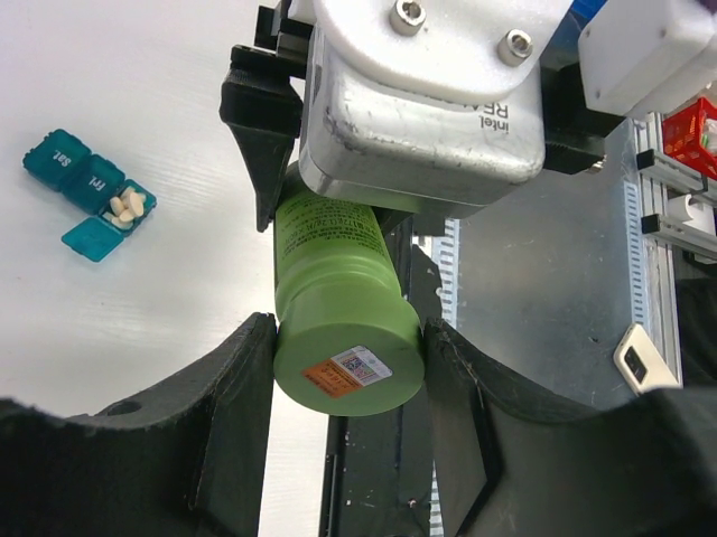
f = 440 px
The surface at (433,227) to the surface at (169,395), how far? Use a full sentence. The actual distance between the surface at (433,227) and the surface at (169,395) is close to 44.3 centimeters.
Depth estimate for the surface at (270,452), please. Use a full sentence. The surface at (270,452) appears at a camera distance of 38.0 centimeters.
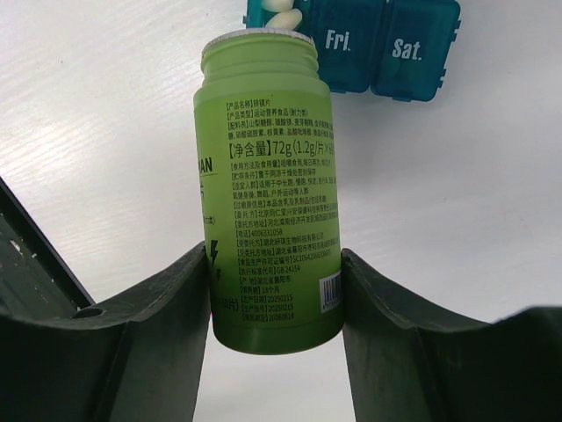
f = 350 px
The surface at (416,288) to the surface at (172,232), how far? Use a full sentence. The actual distance between the surface at (416,288) and the surface at (172,232) is close to 16.0 centimeters.
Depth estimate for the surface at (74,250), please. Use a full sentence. The surface at (74,250) appears at a camera distance of 23.6 centimeters.
